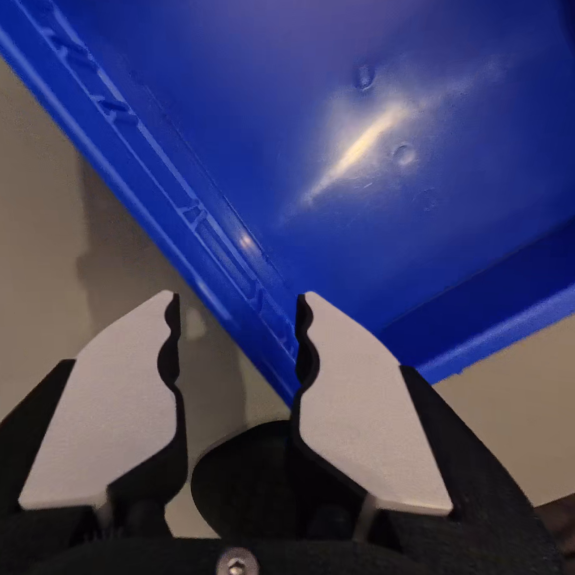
The blue bin at pixel (138, 129) sits 147mm from the camera.
The distance between the lens and the spot at pixel (260, 351) is 143mm.
Of the spot at pixel (95, 271) and the spot at pixel (469, 369), the more distant from the viewpoint is the spot at pixel (469, 369).
